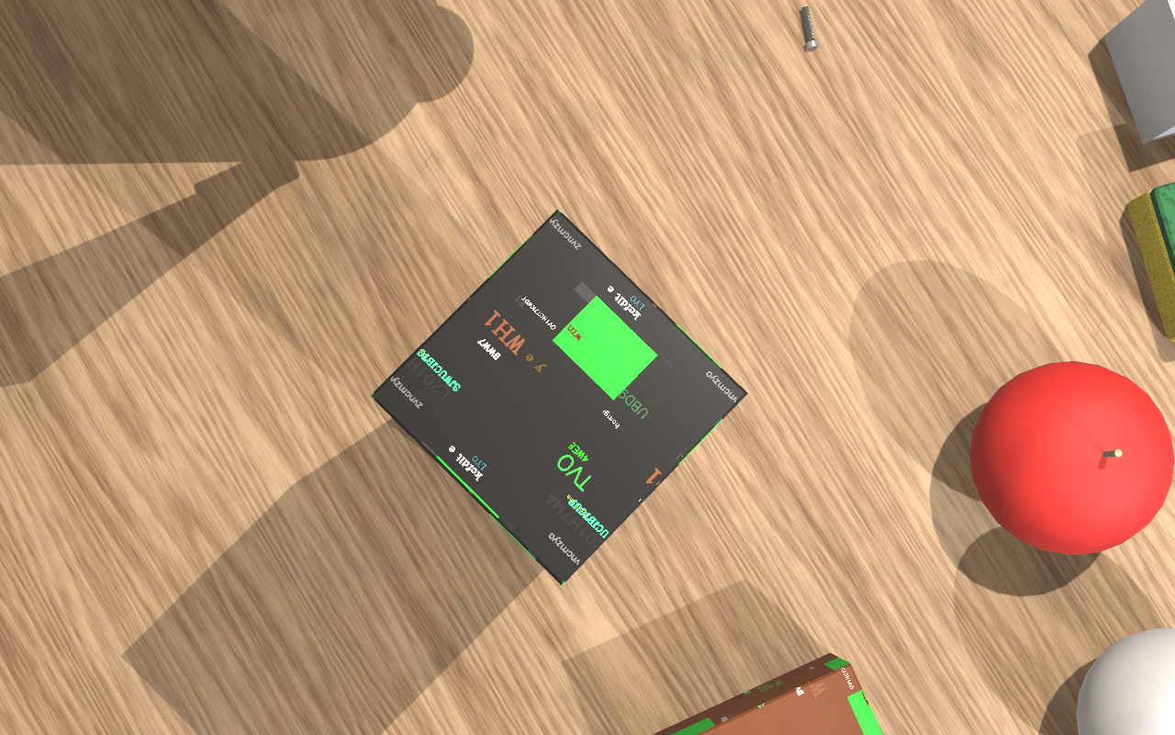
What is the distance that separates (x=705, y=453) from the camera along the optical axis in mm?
526

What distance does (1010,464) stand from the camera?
477 mm

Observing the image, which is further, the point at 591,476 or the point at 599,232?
the point at 599,232

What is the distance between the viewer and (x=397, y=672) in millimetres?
514

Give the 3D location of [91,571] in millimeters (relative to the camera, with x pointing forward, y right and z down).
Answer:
(514, -187, 77)

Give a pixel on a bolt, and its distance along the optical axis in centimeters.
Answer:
(809, 29), 54.1 centimeters

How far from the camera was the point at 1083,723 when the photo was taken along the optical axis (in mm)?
488

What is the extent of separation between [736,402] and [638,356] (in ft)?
0.09

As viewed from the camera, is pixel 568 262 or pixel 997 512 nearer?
pixel 568 262

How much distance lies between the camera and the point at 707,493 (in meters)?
0.52

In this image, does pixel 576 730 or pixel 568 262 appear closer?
pixel 568 262

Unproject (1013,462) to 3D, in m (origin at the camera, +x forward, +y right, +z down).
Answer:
(0.476, 0.149, 0.033)

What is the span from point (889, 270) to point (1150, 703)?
0.18 meters

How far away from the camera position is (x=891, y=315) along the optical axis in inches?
21.01

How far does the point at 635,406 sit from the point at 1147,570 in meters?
0.28

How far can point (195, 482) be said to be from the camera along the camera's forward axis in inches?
20.42

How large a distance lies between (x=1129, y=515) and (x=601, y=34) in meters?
0.27

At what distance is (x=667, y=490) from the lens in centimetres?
52.4
